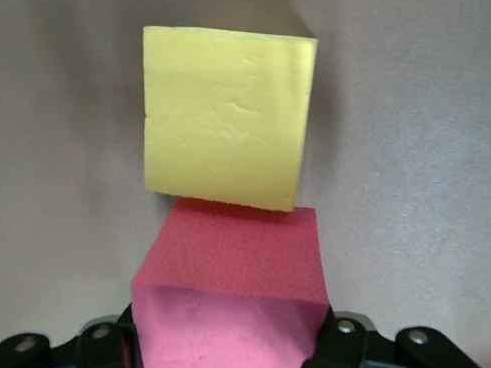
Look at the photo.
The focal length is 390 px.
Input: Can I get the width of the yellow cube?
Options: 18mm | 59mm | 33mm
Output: 59mm
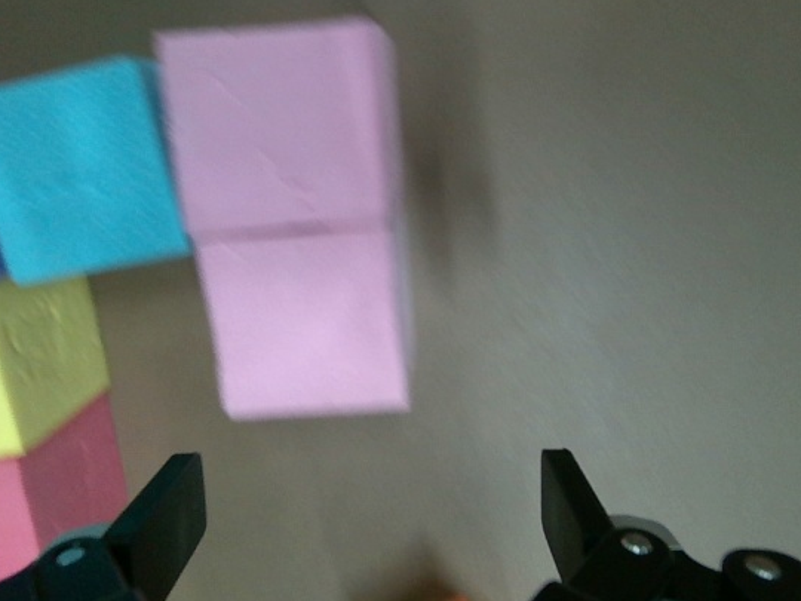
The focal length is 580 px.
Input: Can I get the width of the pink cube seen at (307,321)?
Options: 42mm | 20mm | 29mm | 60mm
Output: 60mm
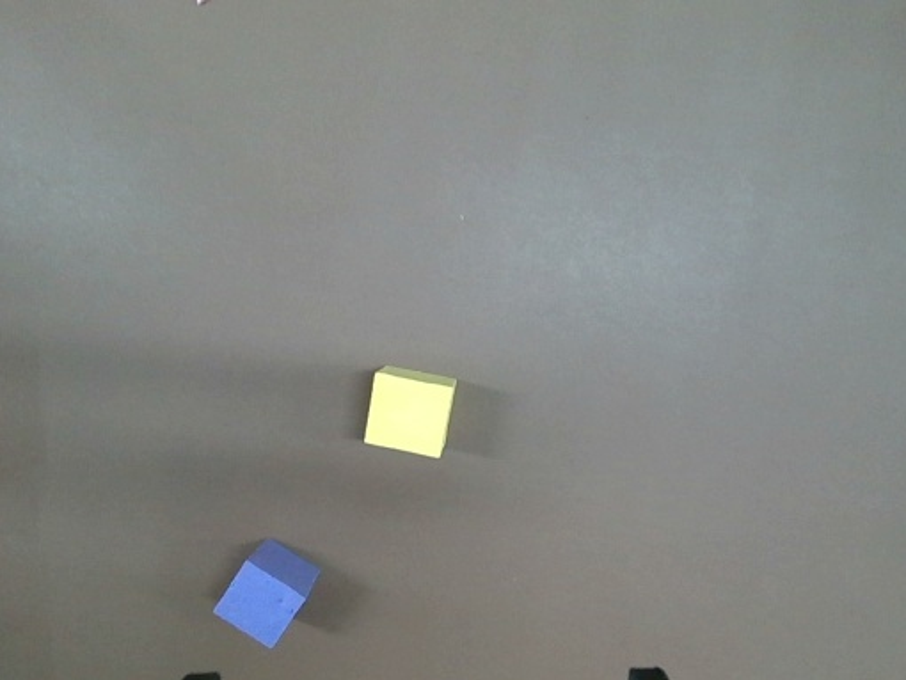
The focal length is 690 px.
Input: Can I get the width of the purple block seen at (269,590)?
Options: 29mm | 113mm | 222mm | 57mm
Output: 57mm
